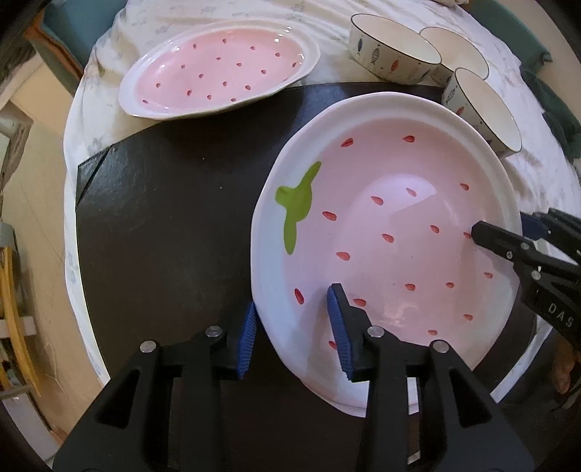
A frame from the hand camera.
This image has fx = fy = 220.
Please report the distance between the lens and the point at 289,307. In m, please.
~0.108m.

Please report the distance between the lens and the point at 244,257. In m, please.
~0.146m.

Please report the distance between the lens and the point at 211,198. In m, please.
~0.151m.

Please report the distance between the lens and the point at 229,155. In m, please.
~0.159m.

Please report the distance between the lens and the point at 453,253. In m, please.
~0.136m.

Please report the distance between the lens and the point at 191,381. In m, please.
~0.051m.

I want to know how far the point at 446,186 is from the camera. In m, please.
~0.135m.

